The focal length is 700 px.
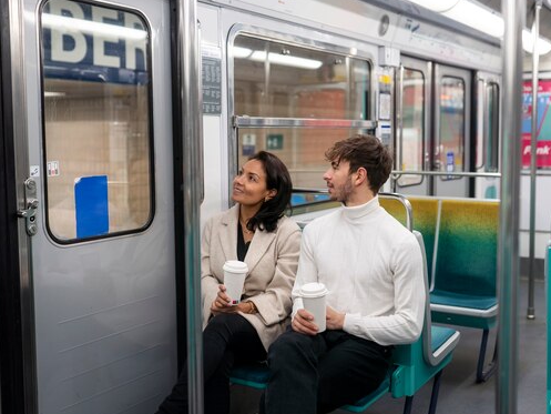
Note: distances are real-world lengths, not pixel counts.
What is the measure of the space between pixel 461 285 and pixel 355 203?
1684mm

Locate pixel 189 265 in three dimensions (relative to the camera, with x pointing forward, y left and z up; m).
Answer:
(1.86, 0.23, -0.16)

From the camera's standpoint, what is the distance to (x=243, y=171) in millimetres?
3373

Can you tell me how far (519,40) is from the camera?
1.38 meters

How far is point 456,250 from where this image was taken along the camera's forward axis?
171 inches

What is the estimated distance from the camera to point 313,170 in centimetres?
489

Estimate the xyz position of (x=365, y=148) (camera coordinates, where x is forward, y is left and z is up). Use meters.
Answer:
(2.98, -0.38, 0.25)

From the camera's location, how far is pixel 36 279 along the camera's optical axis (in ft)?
9.13

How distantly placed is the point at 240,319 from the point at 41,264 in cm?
85

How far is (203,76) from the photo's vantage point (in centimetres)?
342

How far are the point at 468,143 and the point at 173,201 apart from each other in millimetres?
4635

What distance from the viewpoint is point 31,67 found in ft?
8.94

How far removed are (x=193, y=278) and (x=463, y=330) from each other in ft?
13.3

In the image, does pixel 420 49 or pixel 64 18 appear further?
pixel 420 49

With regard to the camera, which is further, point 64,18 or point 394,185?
point 394,185

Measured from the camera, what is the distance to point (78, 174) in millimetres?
2966

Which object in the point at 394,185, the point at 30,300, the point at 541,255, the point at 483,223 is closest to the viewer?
the point at 30,300

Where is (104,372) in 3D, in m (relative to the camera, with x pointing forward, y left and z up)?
(3.12, 0.76, -0.73)

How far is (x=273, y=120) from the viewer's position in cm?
393

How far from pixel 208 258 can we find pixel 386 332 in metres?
0.98

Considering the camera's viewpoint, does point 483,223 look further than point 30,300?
Yes

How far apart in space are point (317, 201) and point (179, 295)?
1348 mm

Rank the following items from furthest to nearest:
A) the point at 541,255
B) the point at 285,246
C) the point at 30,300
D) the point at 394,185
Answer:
the point at 541,255 > the point at 394,185 > the point at 285,246 > the point at 30,300
